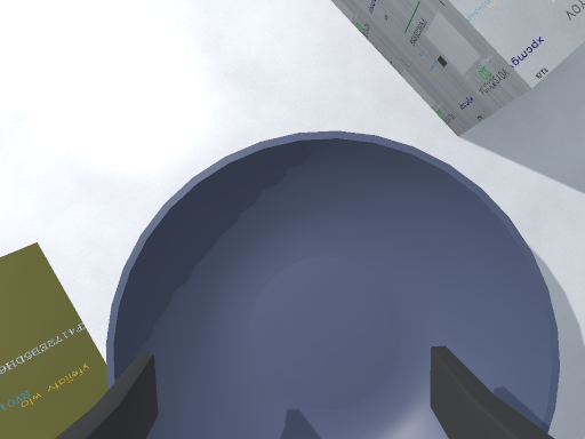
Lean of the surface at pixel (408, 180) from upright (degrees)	33
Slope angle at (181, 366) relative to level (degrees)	42
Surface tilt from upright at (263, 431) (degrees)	59
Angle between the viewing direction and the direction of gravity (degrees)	3
